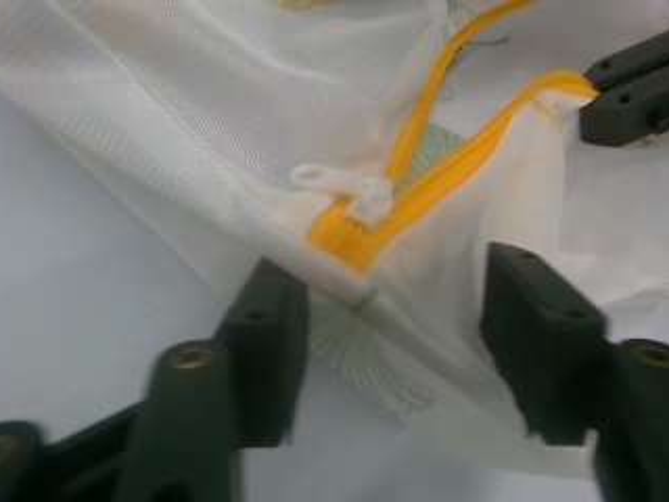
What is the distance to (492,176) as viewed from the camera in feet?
0.473

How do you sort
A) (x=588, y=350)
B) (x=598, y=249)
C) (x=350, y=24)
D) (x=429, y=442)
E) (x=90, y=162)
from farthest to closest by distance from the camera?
(x=598, y=249)
(x=350, y=24)
(x=429, y=442)
(x=90, y=162)
(x=588, y=350)

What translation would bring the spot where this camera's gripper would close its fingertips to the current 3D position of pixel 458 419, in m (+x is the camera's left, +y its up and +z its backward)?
(-0.017, -0.035, -0.001)

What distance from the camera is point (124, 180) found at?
0.097 m

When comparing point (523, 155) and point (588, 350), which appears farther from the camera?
point (523, 155)

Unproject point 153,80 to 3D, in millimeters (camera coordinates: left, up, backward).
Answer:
(42, 40, -107)

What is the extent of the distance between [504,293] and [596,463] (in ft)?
0.102

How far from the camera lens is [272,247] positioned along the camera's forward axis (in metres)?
0.100

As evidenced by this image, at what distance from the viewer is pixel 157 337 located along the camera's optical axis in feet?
0.368

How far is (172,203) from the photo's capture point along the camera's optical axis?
9.9cm

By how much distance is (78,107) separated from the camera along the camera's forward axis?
0.096 m

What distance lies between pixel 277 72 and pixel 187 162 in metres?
0.040

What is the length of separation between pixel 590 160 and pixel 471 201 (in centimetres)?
7.8

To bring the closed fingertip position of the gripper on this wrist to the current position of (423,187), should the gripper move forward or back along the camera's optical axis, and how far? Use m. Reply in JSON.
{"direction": "forward", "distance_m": 0.021}

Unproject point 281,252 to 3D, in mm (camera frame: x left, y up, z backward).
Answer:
(11, 0, -100)

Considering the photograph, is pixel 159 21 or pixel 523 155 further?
pixel 523 155

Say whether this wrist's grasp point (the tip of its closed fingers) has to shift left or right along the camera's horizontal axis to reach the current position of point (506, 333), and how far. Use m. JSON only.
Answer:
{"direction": "right", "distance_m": 0.018}

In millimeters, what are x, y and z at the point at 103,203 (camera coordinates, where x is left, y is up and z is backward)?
(54, 11, -109)

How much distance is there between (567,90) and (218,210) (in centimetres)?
14.2

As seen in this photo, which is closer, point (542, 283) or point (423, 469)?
point (542, 283)

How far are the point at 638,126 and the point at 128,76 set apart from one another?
172 millimetres

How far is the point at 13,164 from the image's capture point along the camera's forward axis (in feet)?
0.362

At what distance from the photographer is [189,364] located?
65mm

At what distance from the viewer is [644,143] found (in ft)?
0.577

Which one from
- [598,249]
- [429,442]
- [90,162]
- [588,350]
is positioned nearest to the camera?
[588,350]

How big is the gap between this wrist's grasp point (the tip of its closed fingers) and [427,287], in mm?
12

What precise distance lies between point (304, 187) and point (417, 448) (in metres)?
0.076
